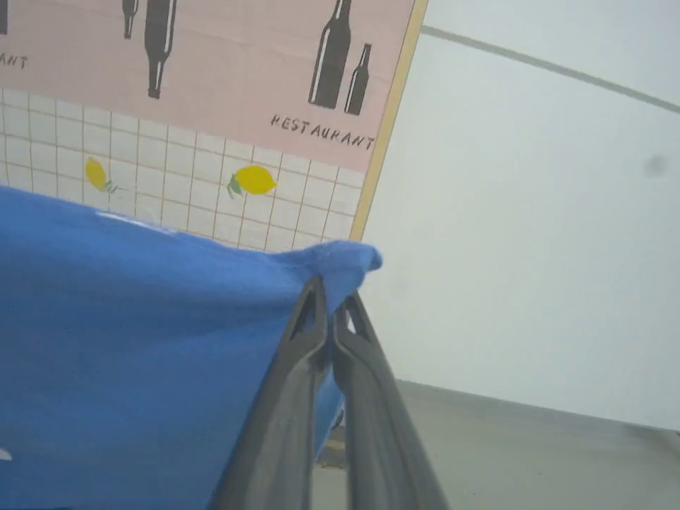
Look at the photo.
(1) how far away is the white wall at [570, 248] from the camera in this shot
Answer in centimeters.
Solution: 81.9cm
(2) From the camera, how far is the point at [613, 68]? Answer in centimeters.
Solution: 65.7cm
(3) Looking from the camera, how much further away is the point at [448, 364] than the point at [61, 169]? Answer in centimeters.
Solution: 34.2cm
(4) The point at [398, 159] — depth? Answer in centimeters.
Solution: 73.9cm
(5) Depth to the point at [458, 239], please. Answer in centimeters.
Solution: 80.2cm
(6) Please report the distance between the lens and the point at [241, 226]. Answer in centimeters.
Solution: 61.3cm
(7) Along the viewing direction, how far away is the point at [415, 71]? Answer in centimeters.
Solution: 67.8cm
